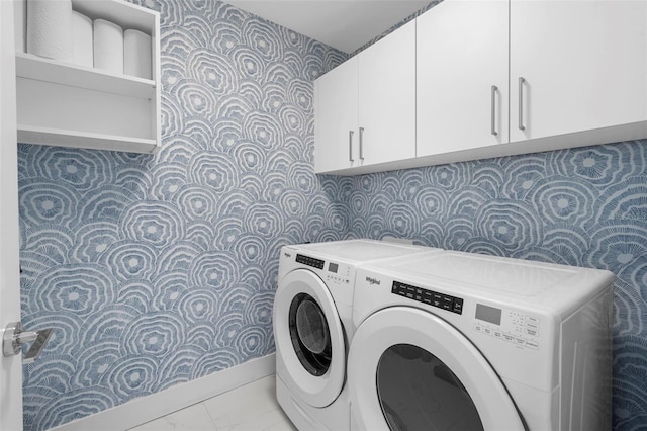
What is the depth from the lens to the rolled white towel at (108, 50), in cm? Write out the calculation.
Opposite edges: (107, 20), (107, 72)
True size across the view ≈ 23.2 cm
Size in the image = 72 - 20 = 52 px
Focal length ≈ 310 px
Depth = focal length * true size / size in the image = 310 * 23.2 / 52 = 138.3 cm
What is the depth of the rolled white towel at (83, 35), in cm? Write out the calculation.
Opposite edges: (81, 13), (83, 65)
True size across the view ≈ 23.2 cm
Size in the image = sqrt((83 - 81)^2 + (65 - 13)^2) = 52 px
Depth = focal length * true size / size in the image = 310 * 23.2 / 52 = 138.3 cm
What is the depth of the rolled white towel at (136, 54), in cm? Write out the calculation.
Opposite edges: (137, 30), (137, 77)
True size across the view ≈ 22.8 cm
Size in the image = 77 - 30 = 47 px
Depth = focal length * true size / size in the image = 310 * 22.8 / 47 = 150.4 cm
